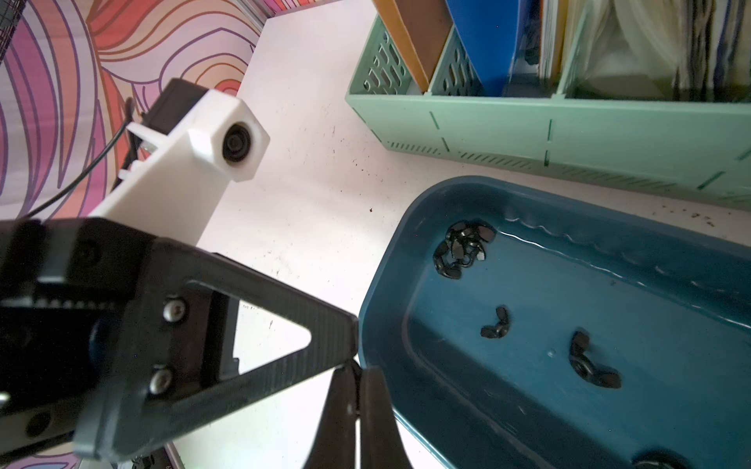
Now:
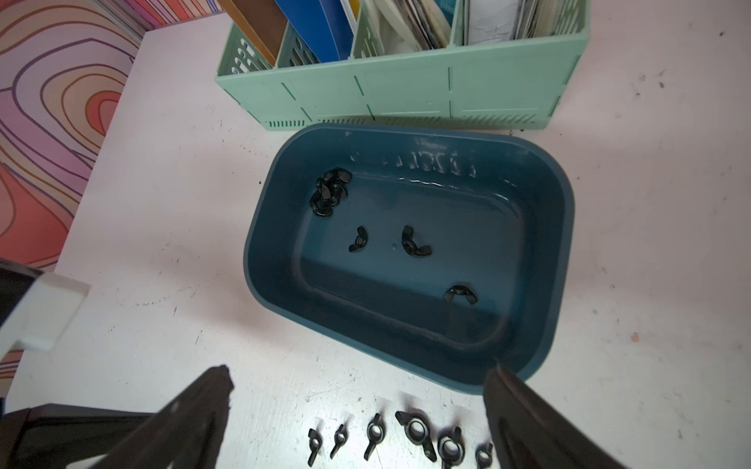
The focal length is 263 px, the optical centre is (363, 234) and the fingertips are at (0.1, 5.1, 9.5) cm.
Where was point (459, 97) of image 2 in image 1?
[743, 170]
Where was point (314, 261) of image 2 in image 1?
[431, 330]
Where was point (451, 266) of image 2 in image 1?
[653, 418]
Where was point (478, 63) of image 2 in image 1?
out of view
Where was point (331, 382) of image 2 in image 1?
out of view
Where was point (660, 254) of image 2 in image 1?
out of view
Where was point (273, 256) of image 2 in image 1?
[386, 313]
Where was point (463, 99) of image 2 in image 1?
[750, 173]
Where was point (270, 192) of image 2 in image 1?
[398, 244]
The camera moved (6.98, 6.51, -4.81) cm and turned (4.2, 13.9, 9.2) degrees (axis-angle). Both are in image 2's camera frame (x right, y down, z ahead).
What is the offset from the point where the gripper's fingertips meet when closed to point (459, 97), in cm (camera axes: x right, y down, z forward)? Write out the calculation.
Same point in image 1: (743, 170)
Lens distortion: small
Without the rotation = (743, 170) rotated by (-4.2, -13.9, -9.2) degrees = (582, 162)
Disparity in x = 582 - 459 = 123 px
Pixels from centre = 582 - 363 = 219 px
Depth = (focal length × move right - pixels from centre × move ahead) / disparity = (263 × 6.98 - 219 × (-4.81)) / 123 = (1835.74 - (-1053.39)) / 123 = 2889.13 / 123 = 23.5 cm
Right of the camera ≈ 8.6 cm
Down from the camera ≈ -11.5 cm
From the fingertips = (right, down, depth) - fingertips = (8.6, -11.5, 23.5) - (0.1, 5.1, 9.5) = (8.5, -16.6, 14.0) cm
Is that point where the fingertips would close? no
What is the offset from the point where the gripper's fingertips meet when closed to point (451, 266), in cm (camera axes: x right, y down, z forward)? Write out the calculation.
Same point in image 1: (653, 418)
Lens distortion: small
Without the rotation = (653, 418) rotated by (-4.2, -13.9, -9.2) degrees = (569, 369)
Disparity in x = 569 - 451 = 118 px
Pixels from centre = 569 - 363 = 206 px
Depth = (focal length × move right - pixels from centre × move ahead) / disparity = (263 × 6.98 - 206 × (-4.81)) / 118 = (1835.74 - (-990.86)) / 118 = 2826.6 / 118 = 24.0 cm
Right of the camera ≈ 8.1 cm
Down from the camera ≈ 2.7 cm
From the fingertips = (right, down, depth) - fingertips = (8.1, 2.7, 24.0) - (0.1, 5.1, 9.5) = (8.0, -2.4, 14.5) cm
Is that point where the fingertips would close? no
